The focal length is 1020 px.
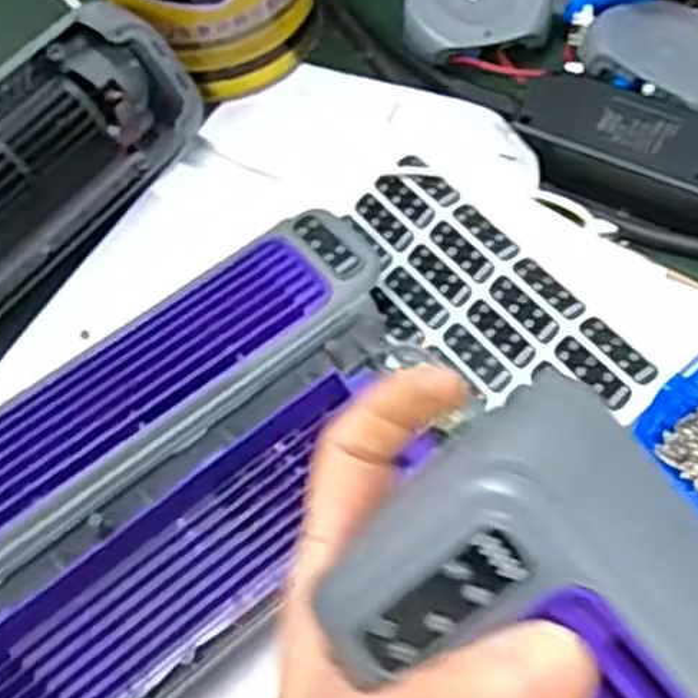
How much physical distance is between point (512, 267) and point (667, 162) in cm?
9.1

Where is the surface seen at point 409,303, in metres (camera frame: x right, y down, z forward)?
(0.028, -0.021, 0.466)

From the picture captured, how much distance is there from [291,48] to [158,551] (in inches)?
11.38

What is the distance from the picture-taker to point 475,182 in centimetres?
48.2

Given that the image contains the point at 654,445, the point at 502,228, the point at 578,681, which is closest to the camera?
the point at 578,681

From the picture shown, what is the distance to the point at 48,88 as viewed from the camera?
48.0cm

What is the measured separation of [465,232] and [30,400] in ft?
0.664

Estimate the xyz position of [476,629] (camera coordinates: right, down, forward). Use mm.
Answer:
(25, 55, 202)

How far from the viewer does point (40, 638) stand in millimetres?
400

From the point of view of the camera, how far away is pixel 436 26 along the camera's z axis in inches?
20.87

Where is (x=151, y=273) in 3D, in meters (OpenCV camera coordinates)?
(-0.099, -0.039, 0.516)

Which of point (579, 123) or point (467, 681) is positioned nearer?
point (467, 681)

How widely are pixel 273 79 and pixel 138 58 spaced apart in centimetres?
7.8

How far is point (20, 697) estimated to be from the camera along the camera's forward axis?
1.290 feet

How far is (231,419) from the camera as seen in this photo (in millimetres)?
425

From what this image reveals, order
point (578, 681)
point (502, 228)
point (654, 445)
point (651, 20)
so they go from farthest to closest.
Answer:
point (651, 20) → point (502, 228) → point (654, 445) → point (578, 681)

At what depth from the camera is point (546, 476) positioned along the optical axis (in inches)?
7.94

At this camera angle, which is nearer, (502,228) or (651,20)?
(502,228)

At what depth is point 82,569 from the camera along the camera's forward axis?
40.2cm

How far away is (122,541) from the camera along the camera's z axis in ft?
1.334

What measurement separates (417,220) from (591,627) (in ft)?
0.993

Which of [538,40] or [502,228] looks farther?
[538,40]

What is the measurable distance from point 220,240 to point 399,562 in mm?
338
